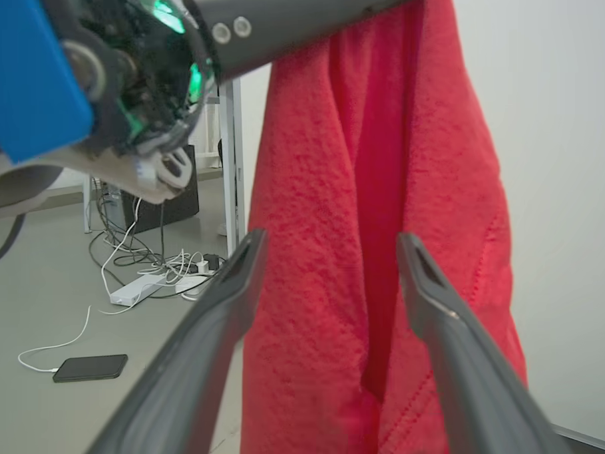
Ranking the dark phone seen at (90, 368) and the power strip seen at (144, 290) by distance from the camera, which comes out farther?
The power strip
What's the distance to the point at (562, 251) from the camera position? A rough figure will do.
Around 52 centimeters
Check which of the point at (554, 311) and the point at (357, 130) is farther from the camera.
The point at (554, 311)
Looking at this photo, what's the depth of the point at (150, 245)? A rough figure will do.
Around 178 centimeters
The dark phone seen at (90, 368) from the point at (357, 130), distance? A rough figure will do.
Around 107 centimeters
Give the depth of the point at (383, 96) relative to the camera. A rough figure will do.
Around 11 centimeters
distance camera the point at (522, 264)
A rough figure will do.
Around 57 centimeters
